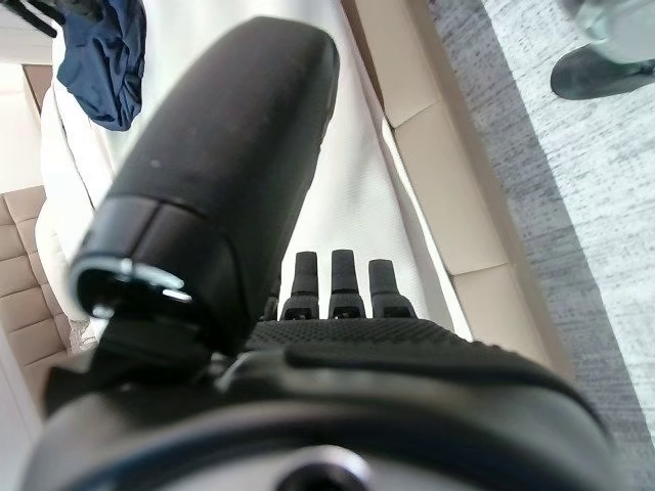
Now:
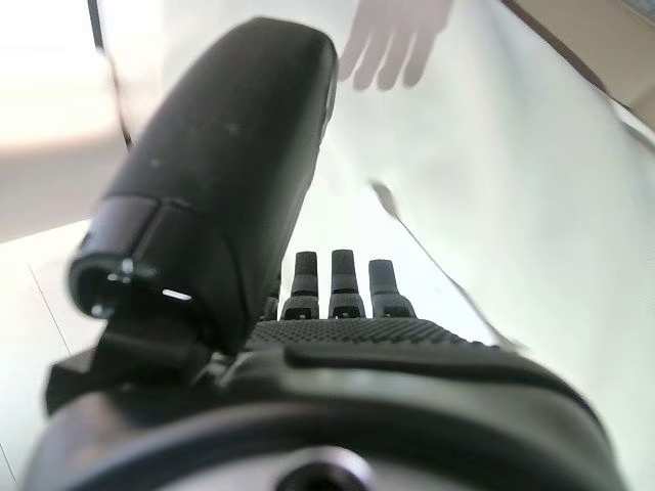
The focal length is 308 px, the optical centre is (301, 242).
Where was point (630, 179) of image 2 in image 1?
[351, 178]
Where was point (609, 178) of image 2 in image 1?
[336, 172]
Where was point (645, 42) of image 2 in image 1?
[428, 80]
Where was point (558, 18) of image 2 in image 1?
[378, 35]
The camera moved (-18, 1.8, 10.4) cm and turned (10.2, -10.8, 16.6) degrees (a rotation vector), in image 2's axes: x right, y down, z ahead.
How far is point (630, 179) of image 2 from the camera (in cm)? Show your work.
Same point in image 1: (351, 178)
Lens distortion: small
With the camera's turn undone = (351, 178) rotated by (-10.2, 10.8, -16.6) degrees = (397, 211)
Shift in x = 397 - 630 = -233 px
Pixels from centre = 397 - 301 = 96 px
Depth = (focal length · move right - pixels from centre · move ahead) / shift = (308 · (-18) - 96 · 10.4) / (-233) = (-5544 - 998.4) / (-233) = -6542.4 / (-233) = 28.1 cm
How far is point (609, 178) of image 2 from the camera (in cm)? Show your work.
Same point in image 1: (336, 172)
Lens distortion: small
With the camera's turn undone = (336, 172) rotated by (-10.2, 10.8, -16.6) degrees = (380, 211)
Shift in x = 380 - 609 = -229 px
Pixels from centre = 380 - 301 = 79 px
Depth = (focal length · move right - pixels from centre · move ahead) / shift = (308 · (-18) - 79 · 10.4) / (-229) = (-5544 - 821.6) / (-229) = -6365.6 / (-229) = 27.8 cm
